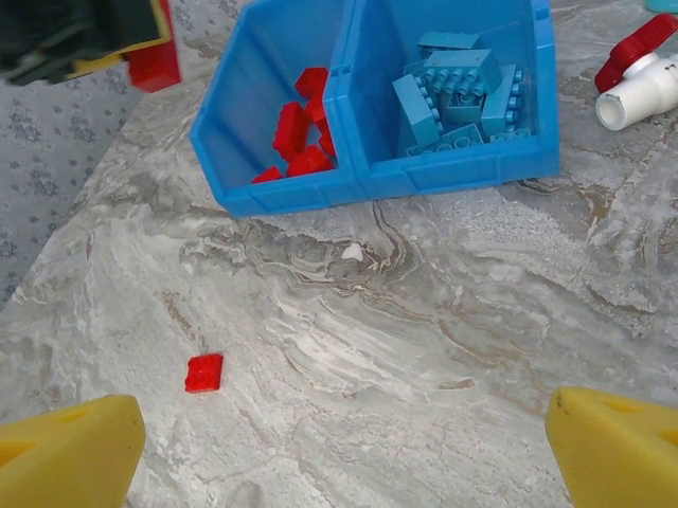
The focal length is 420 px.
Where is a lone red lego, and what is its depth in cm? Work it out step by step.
Position in the image: (203, 372)
Opposite edges: (201, 392), (206, 353)
Apparent span = √((206 − 201)² + (392 − 353)²) = 39 px
Real span ≈ 3.4 cm
Distance = focal length × real span / apparent span = 420 × 3.4 / 39 = 36.6 cm
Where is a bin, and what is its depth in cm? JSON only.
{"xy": [456, 169], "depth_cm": 32.2}
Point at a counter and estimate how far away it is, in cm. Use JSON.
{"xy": [445, 318], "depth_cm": 31.6}
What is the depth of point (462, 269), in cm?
32.9
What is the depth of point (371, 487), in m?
0.279
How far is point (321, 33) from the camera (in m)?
0.476
